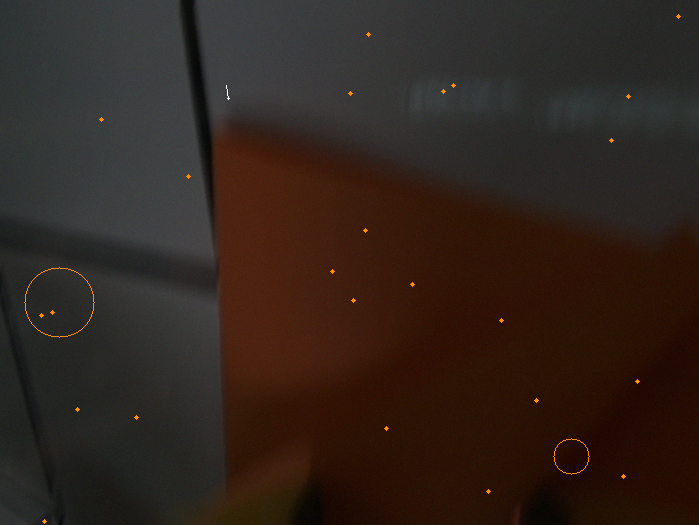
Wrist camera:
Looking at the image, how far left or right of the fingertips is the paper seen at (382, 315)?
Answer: From here, 0.7 cm to the left.
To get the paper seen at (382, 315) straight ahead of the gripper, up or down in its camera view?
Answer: Move up in the image.
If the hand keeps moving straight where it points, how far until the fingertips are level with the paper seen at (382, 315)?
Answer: 1.3 cm from the fingertips.
